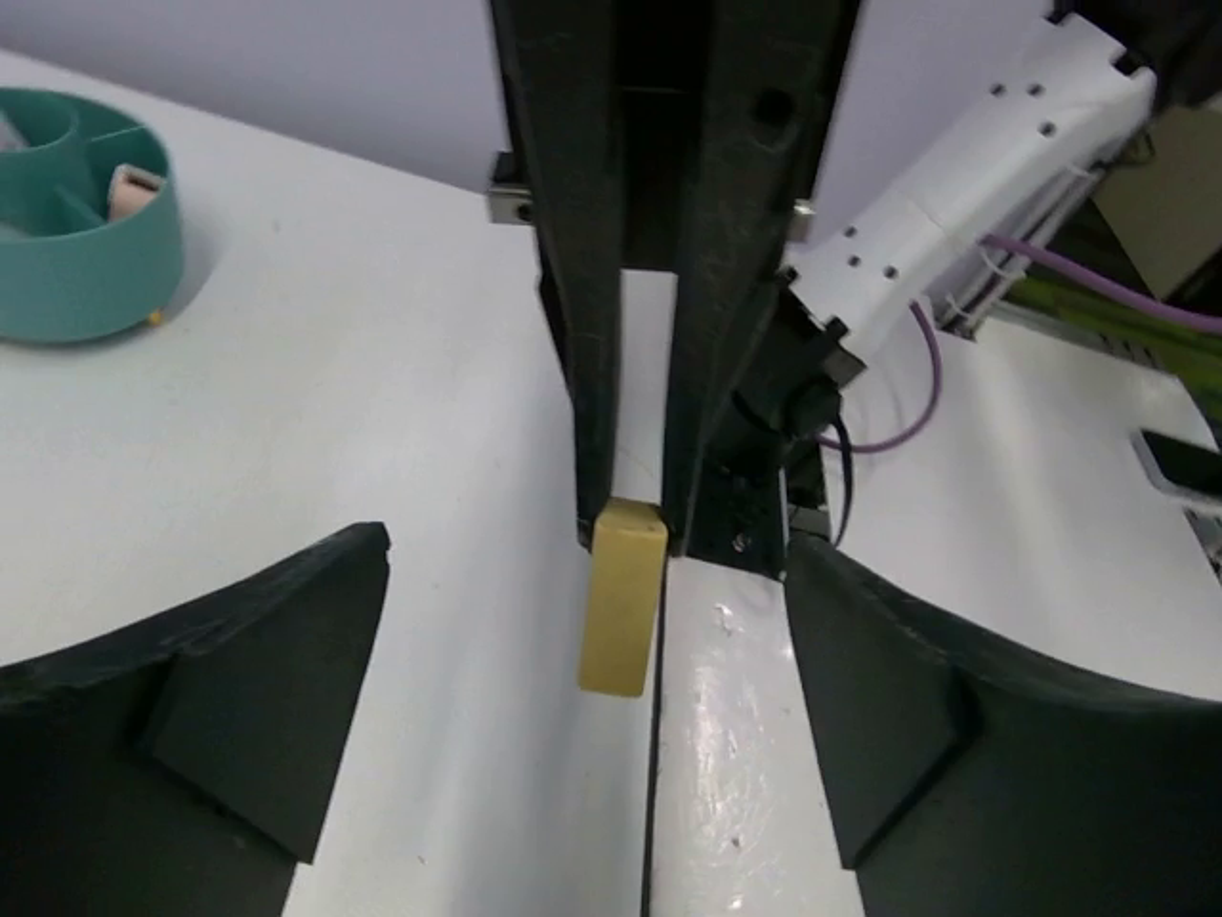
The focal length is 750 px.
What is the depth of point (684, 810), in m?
0.399
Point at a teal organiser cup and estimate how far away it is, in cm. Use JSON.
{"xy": [83, 277], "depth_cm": 42.3}
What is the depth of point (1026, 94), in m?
0.388
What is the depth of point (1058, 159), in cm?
39.4
